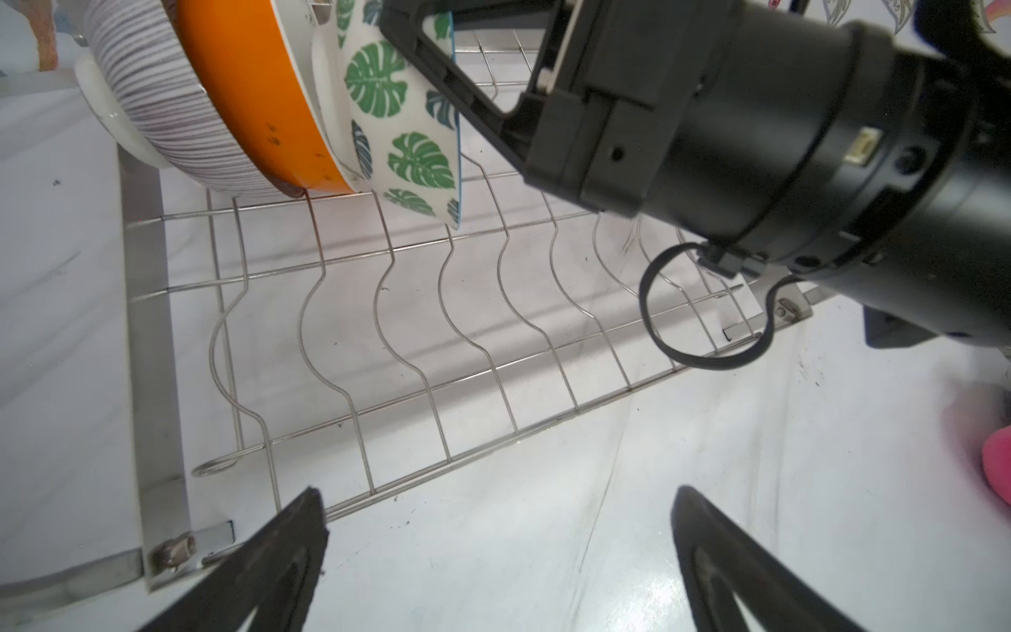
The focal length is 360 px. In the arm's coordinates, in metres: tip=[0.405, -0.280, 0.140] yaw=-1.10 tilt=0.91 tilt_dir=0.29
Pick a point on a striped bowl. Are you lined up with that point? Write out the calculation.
Striped bowl: at (148, 92)
Spot straight below the gripper: (446, 495)
Offset right in the picture ≈ -0.136 m
Offset up in the picture ≈ 0.136 m
Picture right, in the arm's axes = (cos(yaw), sin(yaw)) = (cos(-1.10), sin(-1.10)) = (0.454, -0.891)
Picture up, in the arm's axes = (-sin(yaw), cos(yaw)) = (0.891, 0.454)
Move = offset right × picture right + offset up × picture up = -0.136 × (0.454, -0.891) + 0.136 × (0.891, 0.454) = (0.059, 0.183) m
Goal = tip + move = (0.405, -0.280) + (0.059, 0.183) = (0.464, -0.097) m
Distance to move = √(0.059² + 0.183²) = 0.192 m
Lined up (within 0.02 m)? 0.192 ≥ 0.02, so no
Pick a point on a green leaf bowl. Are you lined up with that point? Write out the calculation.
Green leaf bowl: at (404, 137)
Spot straight below the gripper: (446, 495)
Offset right in the picture ≈ -0.038 m
Offset up in the picture ≈ 0.122 m
Picture right, in the arm's axes = (cos(yaw), sin(yaw)) = (cos(-1.10), sin(-1.10)) = (0.454, -0.891)
Picture up, in the arm's axes = (-sin(yaw), cos(yaw)) = (0.891, 0.454)
Move = offset right × picture right + offset up × picture up = -0.038 × (0.454, -0.891) + 0.122 × (0.891, 0.454) = (0.091, 0.089) m
Goal = tip + move = (0.405, -0.280) + (0.091, 0.089) = (0.496, -0.191) m
Distance to move = √(0.091² + 0.089²) = 0.127 m
Lined up (within 0.02 m)? 0.127 ≥ 0.02, so no
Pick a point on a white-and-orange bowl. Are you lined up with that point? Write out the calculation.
White-and-orange bowl: at (257, 92)
Spot straight below the gripper: (446, 495)
Offset right in the picture ≈ -0.100 m
Offset up in the picture ≈ 0.146 m
Picture right, in the arm's axes = (cos(yaw), sin(yaw)) = (cos(-1.10), sin(-1.10)) = (0.454, -0.891)
Picture up, in the arm's axes = (-sin(yaw), cos(yaw)) = (0.891, 0.454)
Move = offset right × picture right + offset up × picture up = -0.100 × (0.454, -0.891) + 0.146 × (0.891, 0.454) = (0.085, 0.155) m
Goal = tip + move = (0.405, -0.280) + (0.085, 0.155) = (0.490, -0.125) m
Distance to move = √(0.085² + 0.155²) = 0.177 m
Lined up (within 0.02 m)? 0.177 ≥ 0.02, so no
